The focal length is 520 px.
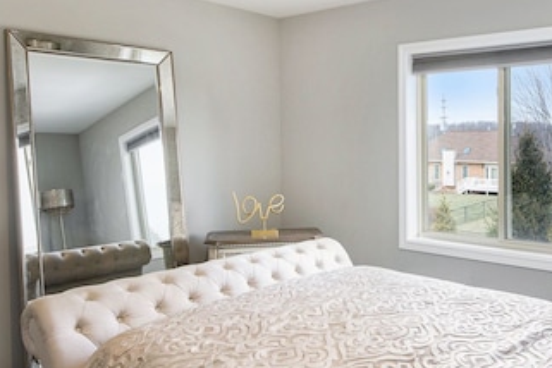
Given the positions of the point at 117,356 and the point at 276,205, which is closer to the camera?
the point at 117,356

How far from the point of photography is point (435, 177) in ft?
12.7

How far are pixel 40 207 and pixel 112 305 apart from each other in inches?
54.7

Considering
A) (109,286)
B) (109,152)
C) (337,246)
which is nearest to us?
(109,286)

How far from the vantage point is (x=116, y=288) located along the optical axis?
2.37 metres

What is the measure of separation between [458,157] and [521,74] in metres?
0.76

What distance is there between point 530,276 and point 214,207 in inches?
94.7

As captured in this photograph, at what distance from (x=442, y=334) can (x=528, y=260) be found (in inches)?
65.6

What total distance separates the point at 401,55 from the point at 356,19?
53 centimetres

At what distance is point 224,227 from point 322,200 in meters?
0.81

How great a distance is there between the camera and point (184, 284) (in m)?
2.46

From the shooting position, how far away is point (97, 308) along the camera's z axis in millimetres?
2244

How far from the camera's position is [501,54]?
3.19m

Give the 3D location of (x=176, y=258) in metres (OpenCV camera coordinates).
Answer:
(-0.66, 0.51, 3.91)

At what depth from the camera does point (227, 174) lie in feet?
14.2

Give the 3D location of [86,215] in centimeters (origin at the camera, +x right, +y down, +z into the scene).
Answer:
(-114, 18, 359)

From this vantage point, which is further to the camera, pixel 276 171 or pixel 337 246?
pixel 276 171

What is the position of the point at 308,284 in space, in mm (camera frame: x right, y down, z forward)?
(168, 466, 2496)

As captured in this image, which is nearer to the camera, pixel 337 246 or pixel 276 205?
pixel 337 246

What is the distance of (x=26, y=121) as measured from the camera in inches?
133

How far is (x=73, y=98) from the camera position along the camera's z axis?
11.7 ft

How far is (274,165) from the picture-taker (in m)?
4.64

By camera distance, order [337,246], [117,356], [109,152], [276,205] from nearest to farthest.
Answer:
[117,356] → [337,246] → [109,152] → [276,205]
